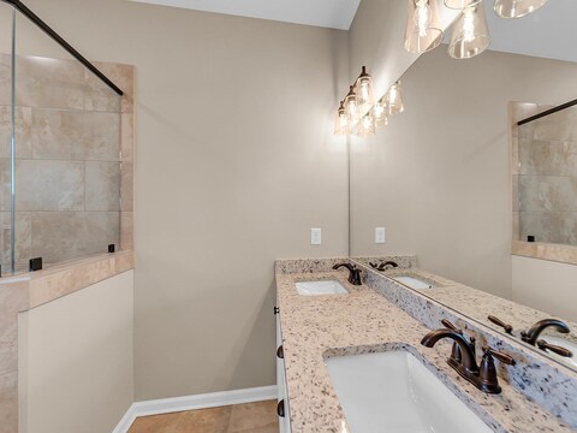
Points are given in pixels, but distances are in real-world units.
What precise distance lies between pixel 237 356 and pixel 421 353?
1.55 meters

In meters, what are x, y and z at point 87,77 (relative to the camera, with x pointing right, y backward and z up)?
(-1.25, -1.88, 0.88)

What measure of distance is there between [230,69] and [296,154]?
0.78 meters

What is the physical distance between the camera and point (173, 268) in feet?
6.58

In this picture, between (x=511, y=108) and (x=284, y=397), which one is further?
(x=284, y=397)

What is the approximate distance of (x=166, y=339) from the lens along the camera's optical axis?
199 cm

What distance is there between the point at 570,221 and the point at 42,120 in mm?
2471

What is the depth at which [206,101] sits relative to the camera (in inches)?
79.9

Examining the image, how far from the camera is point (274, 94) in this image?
2064 mm

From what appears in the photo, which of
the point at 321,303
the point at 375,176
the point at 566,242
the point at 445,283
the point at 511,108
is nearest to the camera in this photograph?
the point at 566,242

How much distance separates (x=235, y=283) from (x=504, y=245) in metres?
1.71

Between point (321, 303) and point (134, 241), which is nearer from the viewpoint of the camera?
point (321, 303)

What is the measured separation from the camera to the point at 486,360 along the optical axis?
625mm

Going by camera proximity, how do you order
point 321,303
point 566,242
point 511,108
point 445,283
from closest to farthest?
point 566,242
point 511,108
point 445,283
point 321,303

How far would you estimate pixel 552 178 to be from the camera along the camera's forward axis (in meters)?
0.53

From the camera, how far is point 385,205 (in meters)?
1.45

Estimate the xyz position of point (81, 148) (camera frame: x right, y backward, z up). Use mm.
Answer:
(-1308, -1911, 435)

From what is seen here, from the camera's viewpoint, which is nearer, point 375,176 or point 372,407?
point 372,407

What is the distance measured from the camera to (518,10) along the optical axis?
0.60 m

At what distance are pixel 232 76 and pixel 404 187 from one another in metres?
1.54

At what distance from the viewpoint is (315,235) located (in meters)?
2.07

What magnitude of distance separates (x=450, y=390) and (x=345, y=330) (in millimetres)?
406

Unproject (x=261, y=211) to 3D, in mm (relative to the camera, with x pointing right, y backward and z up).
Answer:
(-183, -2048, 39)
